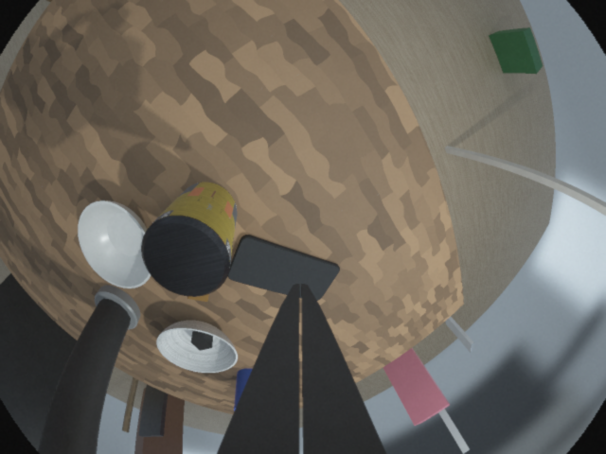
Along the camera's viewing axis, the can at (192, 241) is 0.137 metres out.
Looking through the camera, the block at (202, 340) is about 0.287 metres away.
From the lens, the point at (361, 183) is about 0.268 metres away.
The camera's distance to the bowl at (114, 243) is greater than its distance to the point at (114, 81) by 0.076 metres.
